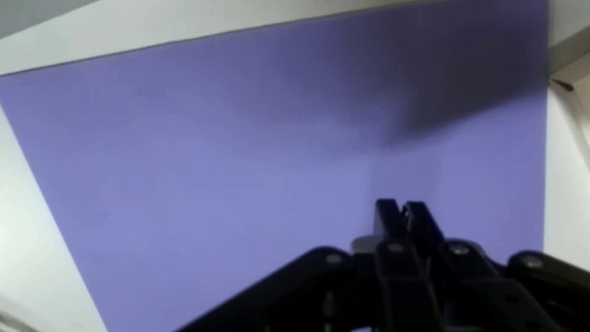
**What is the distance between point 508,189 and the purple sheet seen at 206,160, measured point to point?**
Best guess: 156 mm.

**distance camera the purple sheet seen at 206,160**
Maybe 230 mm.

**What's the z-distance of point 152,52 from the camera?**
The depth is 213 mm.

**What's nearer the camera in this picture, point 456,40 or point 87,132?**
Point 456,40 is nearer.

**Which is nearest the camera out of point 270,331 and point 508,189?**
Point 270,331.

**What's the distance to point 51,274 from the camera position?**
Its depth is about 263 mm.

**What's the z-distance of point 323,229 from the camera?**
Approximately 240 mm.

